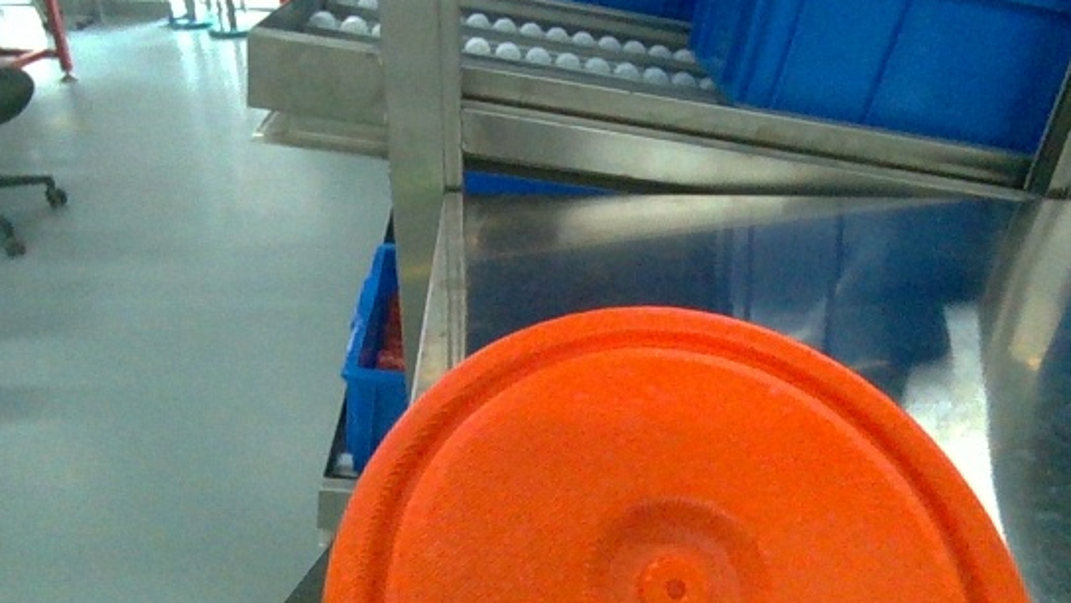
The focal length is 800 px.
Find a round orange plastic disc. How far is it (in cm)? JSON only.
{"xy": [652, 538], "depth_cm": 6.8}
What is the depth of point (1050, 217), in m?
0.731
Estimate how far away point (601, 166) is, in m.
0.743
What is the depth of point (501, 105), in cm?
74.7
